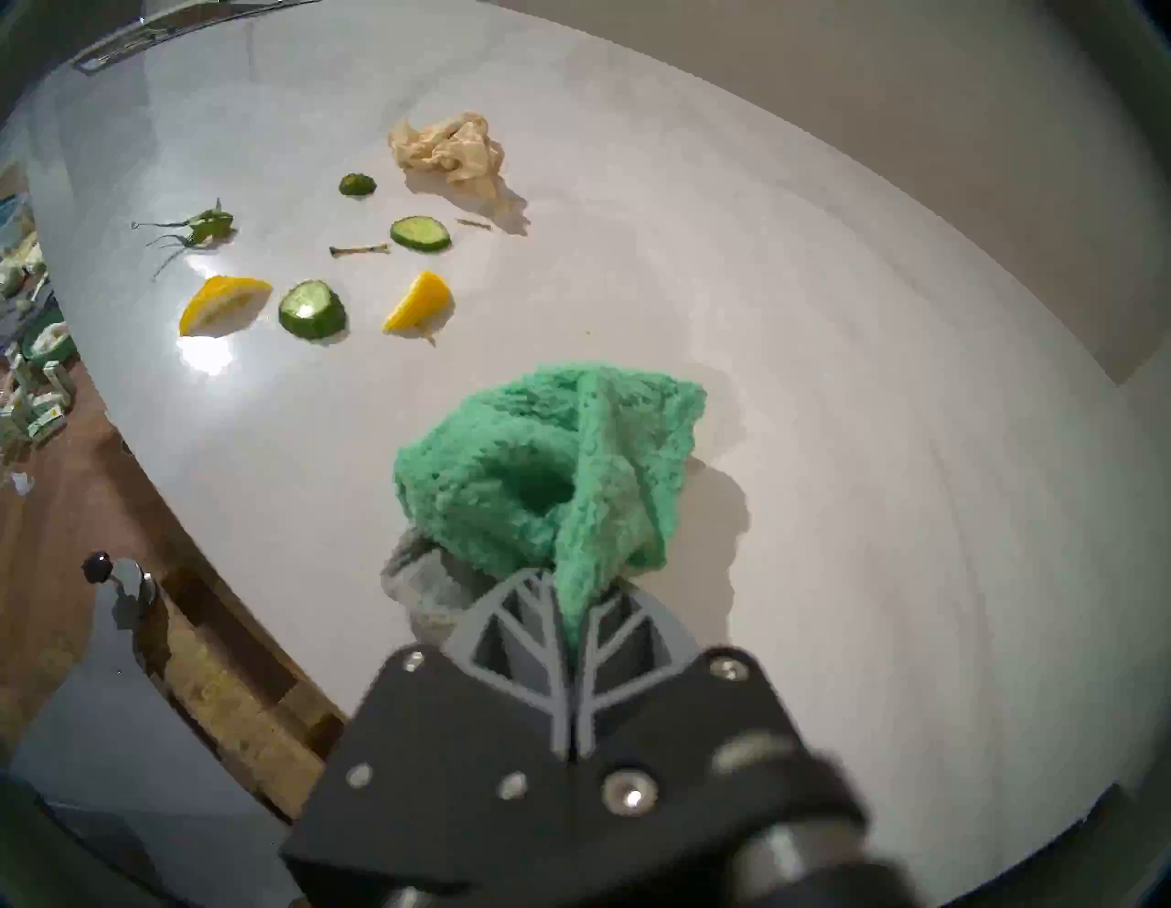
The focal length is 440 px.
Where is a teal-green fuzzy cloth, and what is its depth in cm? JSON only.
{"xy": [555, 468], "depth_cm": 10.3}
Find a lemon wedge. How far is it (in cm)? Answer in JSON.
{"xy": [428, 294], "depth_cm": 18.9}
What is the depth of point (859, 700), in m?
0.14
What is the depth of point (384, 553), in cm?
13.3
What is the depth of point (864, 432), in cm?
22.2
